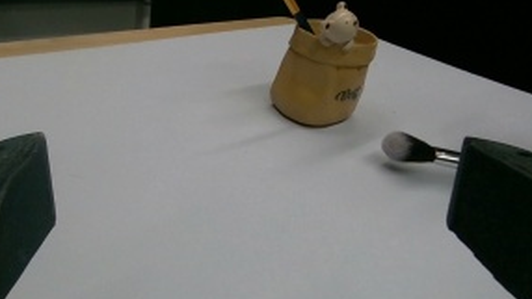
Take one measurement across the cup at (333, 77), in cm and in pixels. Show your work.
Physical size ≈ 7.6 cm
Opposite edges: (284, 57), (363, 89)
Size in pixels = √((363 - 284)² + (89 - 57)²) = 85 px
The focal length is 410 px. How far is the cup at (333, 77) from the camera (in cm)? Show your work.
Depth = focal length × physical size / size in pixels = 410 × 7.6 / 85 = 36.7 cm
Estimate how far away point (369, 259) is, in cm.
23.2
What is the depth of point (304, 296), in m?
0.203
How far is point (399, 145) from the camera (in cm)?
30.8
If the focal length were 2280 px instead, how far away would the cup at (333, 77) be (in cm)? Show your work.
Depth = focal length × physical size / size in pixels = 2280 × 7.6 / 85 = 203.9 cm
